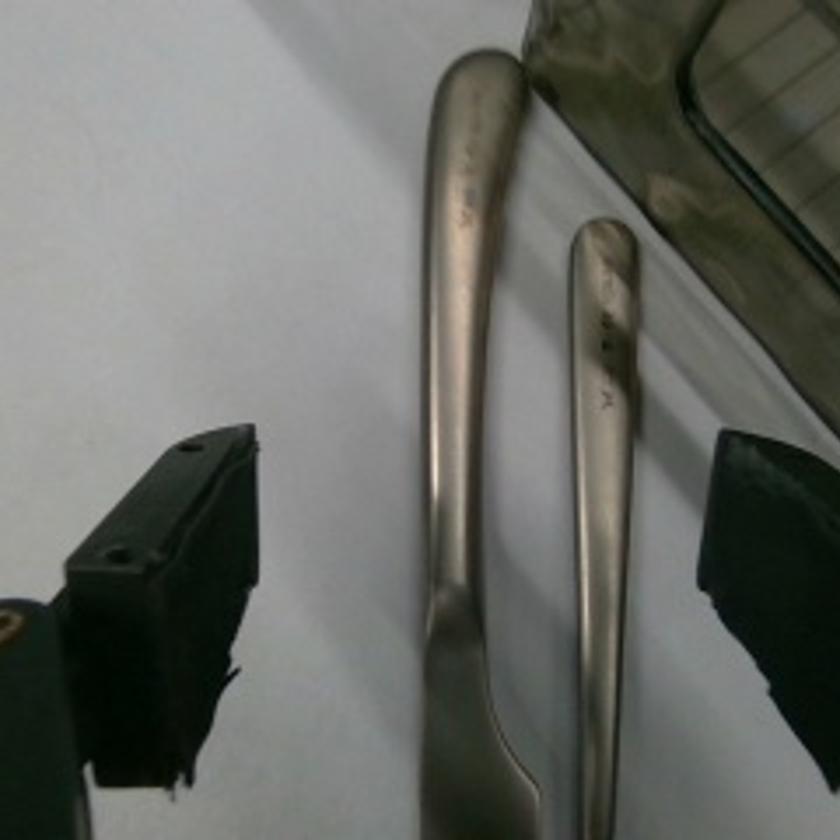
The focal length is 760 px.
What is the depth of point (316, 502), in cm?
13.9
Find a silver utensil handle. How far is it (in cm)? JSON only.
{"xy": [603, 253], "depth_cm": 14.3}
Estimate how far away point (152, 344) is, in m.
0.144
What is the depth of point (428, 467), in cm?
13.9
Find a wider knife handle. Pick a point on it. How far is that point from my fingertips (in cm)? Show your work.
Where the fingertips would meet: pixel (464, 479), depth ≈ 11.2 cm
Wider knife handle: pixel (481, 92), depth ≈ 14.6 cm
Ahead = object depth - fingertip depth = 14.6 - 11.2 = 3.4 cm
Right of the fingertips ≈ 0.6 cm
Down from the fingertips ≈ -7.2 cm
Straight-line distance = √(ahead² + right² + down²) = √(3.4² + 0.6² + (-7.2)²) = 8.0 cm
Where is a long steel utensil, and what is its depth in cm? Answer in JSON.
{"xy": [481, 796], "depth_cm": 12.7}
